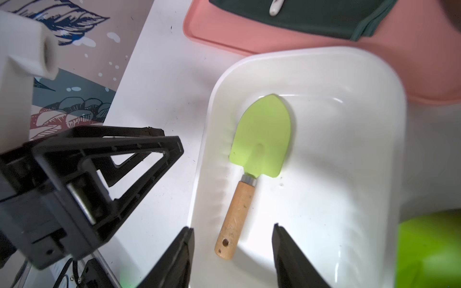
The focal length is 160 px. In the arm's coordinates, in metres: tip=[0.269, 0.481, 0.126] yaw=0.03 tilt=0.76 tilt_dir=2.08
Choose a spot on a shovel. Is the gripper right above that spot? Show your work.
Shovel: at (261, 139)
Going straight down, the gripper lands at: (268, 204)
Gap right in the picture ≈ -0.003 m
Gap up in the picture ≈ 0.074 m
Picture right, in the arm's axes = (cos(yaw), sin(yaw)) = (cos(0.03), sin(0.03)) = (1.000, 0.030)
Picture up, in the arm's axes = (-sin(yaw), cos(yaw)) = (-0.030, 1.000)
Move = gap right · picture right + gap up · picture up = -0.003 · (1.000, 0.030) + 0.074 · (-0.030, 1.000) = (-0.005, 0.074) m
New position = tip + move = (0.269, 0.481) + (-0.005, 0.074) = (0.264, 0.555) m
Length of the move = √((-0.005)² + 0.074²) = 0.074 m
Lined up (within 0.02 m)? 0.074 ≥ 0.02, so no
